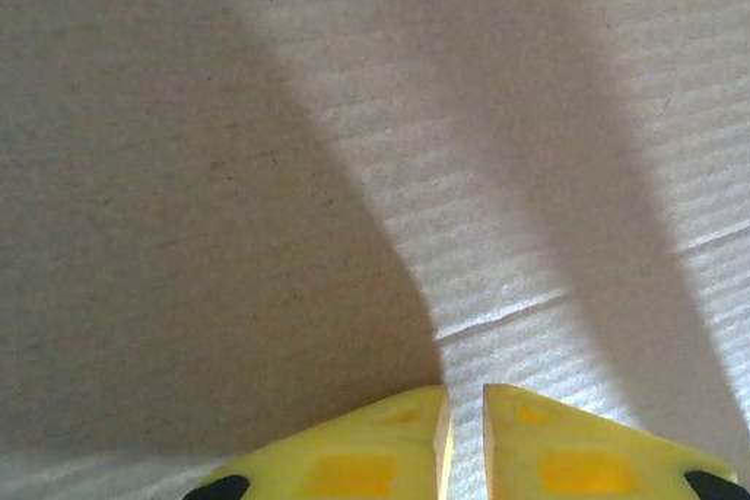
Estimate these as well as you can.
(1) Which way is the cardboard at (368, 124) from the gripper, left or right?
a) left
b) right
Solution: a
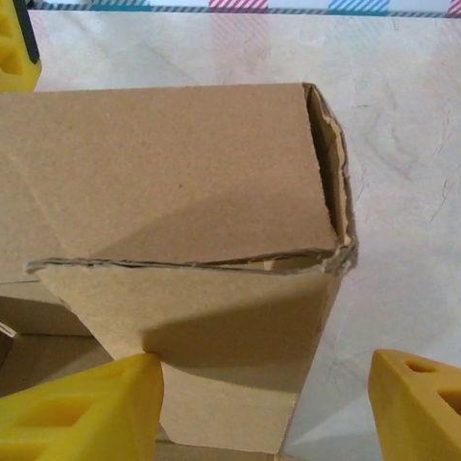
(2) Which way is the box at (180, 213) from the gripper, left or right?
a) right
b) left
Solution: b
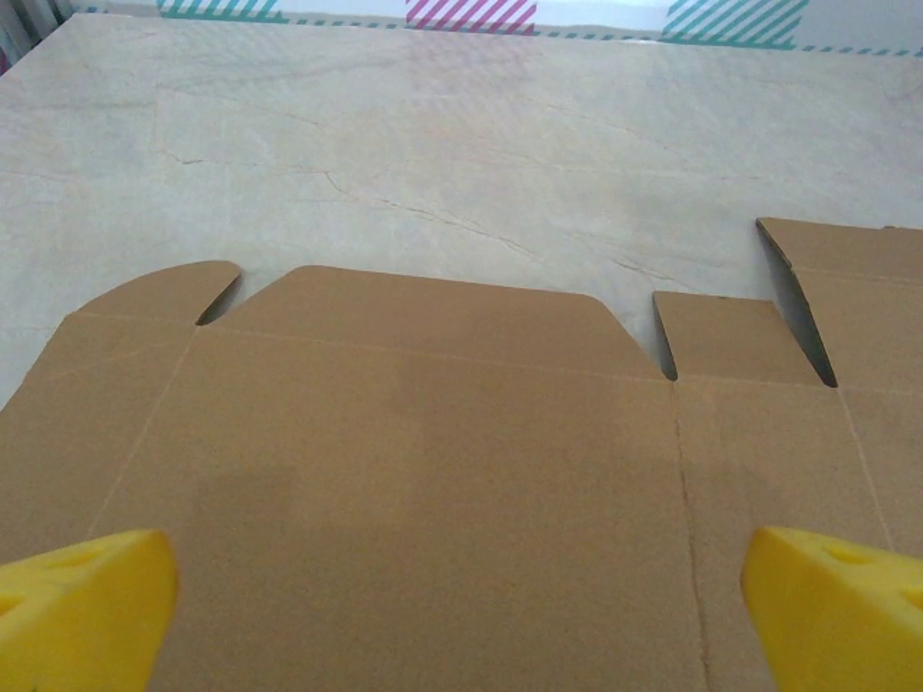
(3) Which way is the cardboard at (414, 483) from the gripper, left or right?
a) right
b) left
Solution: b
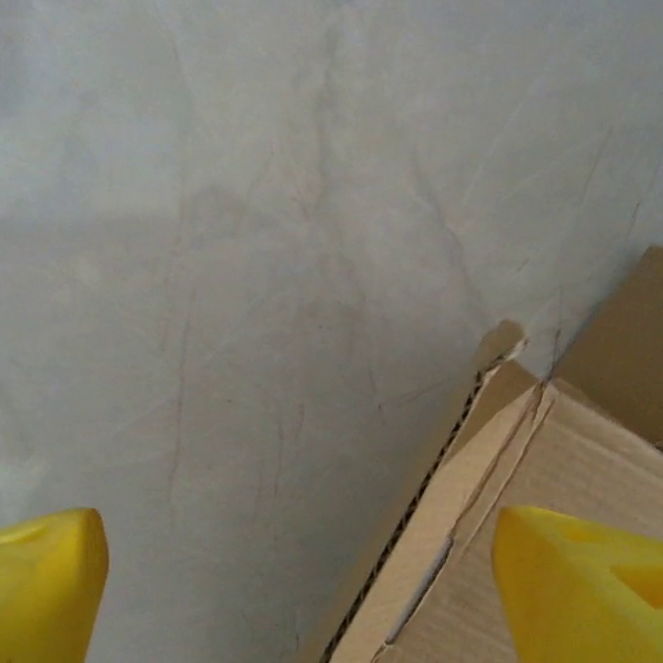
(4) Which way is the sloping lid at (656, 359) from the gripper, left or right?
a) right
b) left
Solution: a
